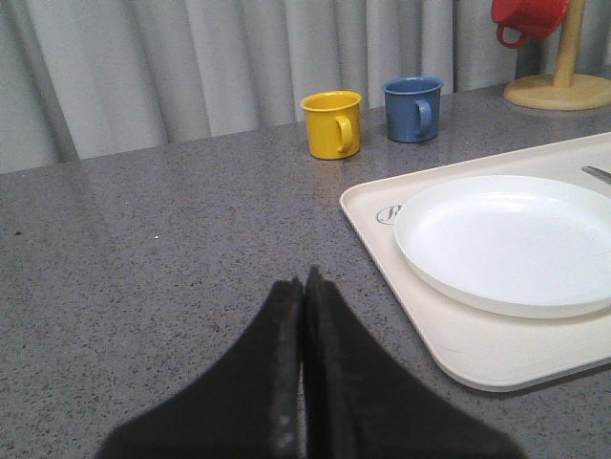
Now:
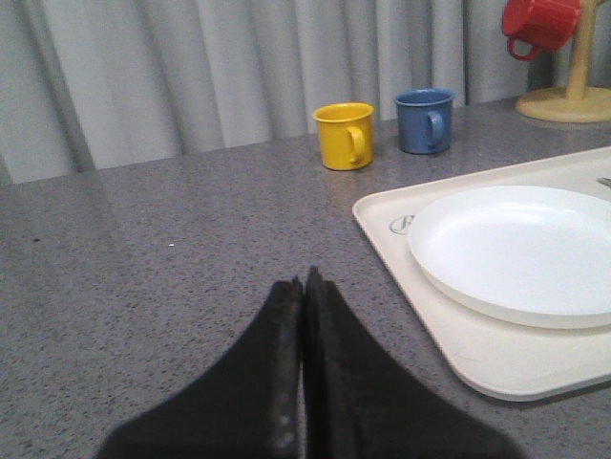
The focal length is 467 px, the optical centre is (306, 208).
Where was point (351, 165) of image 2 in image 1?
[339, 154]
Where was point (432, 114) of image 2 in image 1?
[421, 102]
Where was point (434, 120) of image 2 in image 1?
[422, 109]
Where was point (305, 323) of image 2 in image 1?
on the gripper
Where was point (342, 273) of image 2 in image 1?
[328, 265]
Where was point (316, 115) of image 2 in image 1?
[304, 103]
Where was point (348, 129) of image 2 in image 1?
[336, 118]
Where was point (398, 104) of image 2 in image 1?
[386, 93]
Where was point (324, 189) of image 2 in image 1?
[311, 180]
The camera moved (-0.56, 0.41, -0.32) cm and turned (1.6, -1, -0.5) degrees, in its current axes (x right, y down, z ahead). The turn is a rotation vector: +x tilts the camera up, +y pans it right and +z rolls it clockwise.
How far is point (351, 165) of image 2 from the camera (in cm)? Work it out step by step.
Match in image 1: (339, 154)
Lens distortion: small
Corrected for the turn = (339, 154) rotated by (-1.6, 1, 0.5) degrees = (348, 167)
Disparity in x = 348 - 351 = -3 px, too small to triangulate
Depth by eye ≈ 59.7 cm
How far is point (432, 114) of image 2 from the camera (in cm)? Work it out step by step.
Match in image 1: (421, 102)
Lens distortion: small
Corrected for the turn = (421, 102) rotated by (-1.6, 1, 0.5) degrees = (430, 116)
Disparity in x = 430 - 432 = -2 px, too small to triangulate
Depth by eye ≈ 58.2 cm
